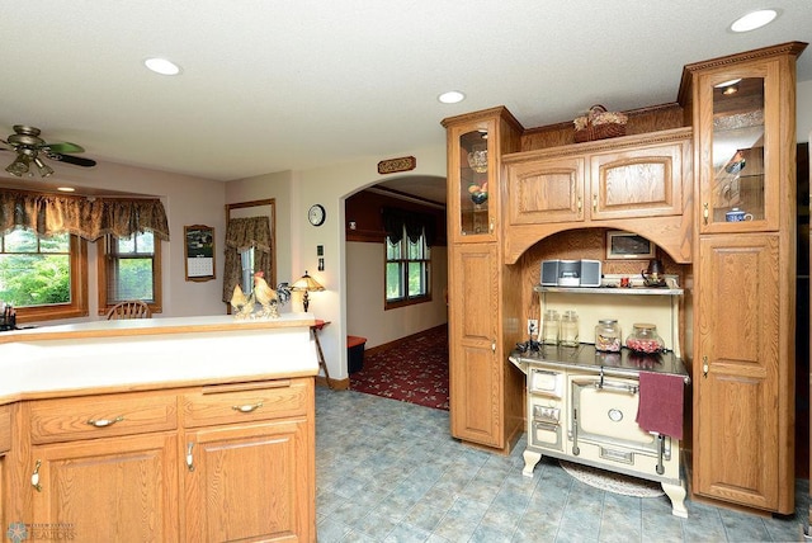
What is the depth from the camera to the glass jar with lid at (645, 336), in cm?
278.9
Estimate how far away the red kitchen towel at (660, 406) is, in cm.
232.4
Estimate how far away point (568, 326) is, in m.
3.090
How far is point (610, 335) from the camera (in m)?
2.855
